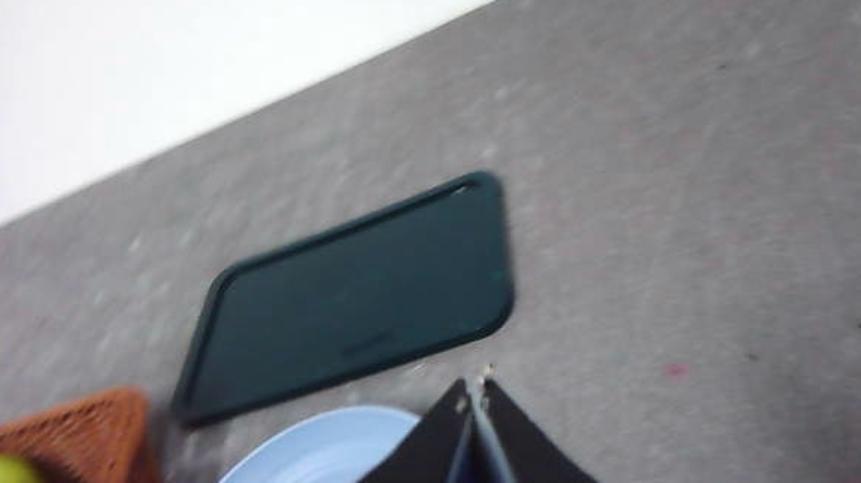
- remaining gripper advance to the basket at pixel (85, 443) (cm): 27.6
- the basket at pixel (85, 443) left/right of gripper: left
